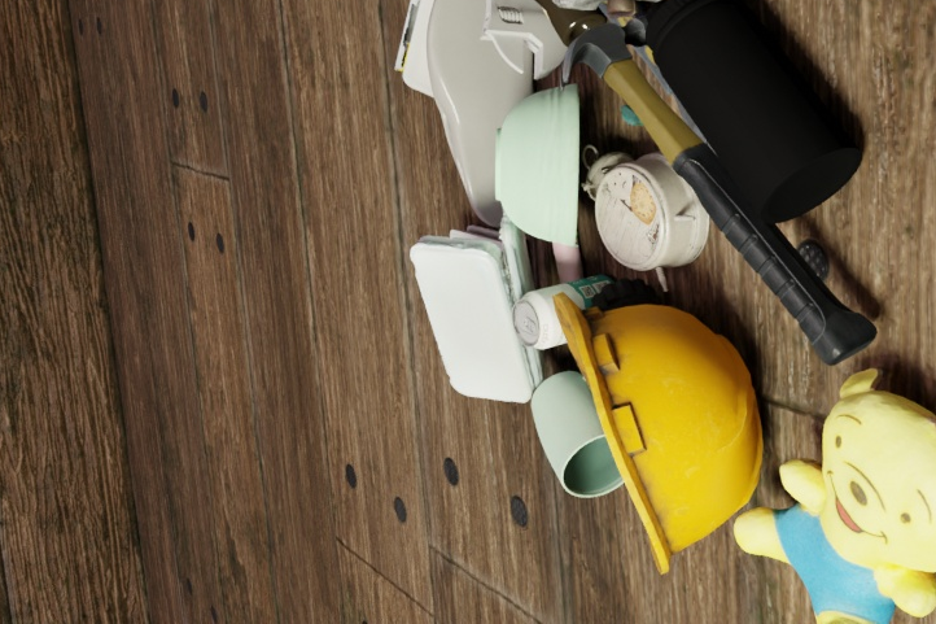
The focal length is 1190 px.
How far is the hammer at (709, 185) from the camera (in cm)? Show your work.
Opposite edges: (564, 20), (852, 357)
Real size across the line of sight ≈ 34.0 cm
Size in pixels = √((852 − 564)² + (357 − 20)²) = 443 px
Distance from the camera = focal length × real size ÷ size in pixels = 1190 × 34.0 ÷ 443 = 91.3 cm
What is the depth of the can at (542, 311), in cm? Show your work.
Opposite edges: (513, 306), (611, 282)
Real size across the line of sight ≈ 9.5 cm
Size in pixels = √((611 − 513)² + (306 − 282)²) = 101 px
Distance from the camera = focal length × real size ÷ size in pixels = 1190 × 9.5 ÷ 101 = 111.9 cm
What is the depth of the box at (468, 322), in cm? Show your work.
Opposite edges: (473, 226), (509, 403)
Real size across the line of sight ≈ 18.0 cm
Size in pixels = √((509 − 473)² + (403 − 226)²) = 181 px
Distance from the camera = focal length × real size ÷ size in pixels = 1190 × 18.0 ÷ 181 = 118.3 cm
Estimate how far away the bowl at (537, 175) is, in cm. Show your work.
Opposite edges: (553, 87), (553, 244)
Real size across the line of sight ≈ 14.4 cm
Size in pixels = 244 − 87 = 157 px
Distance from the camera = focal length × real size ÷ size in pixels = 1190 × 14.4 ÷ 157 = 109.1 cm
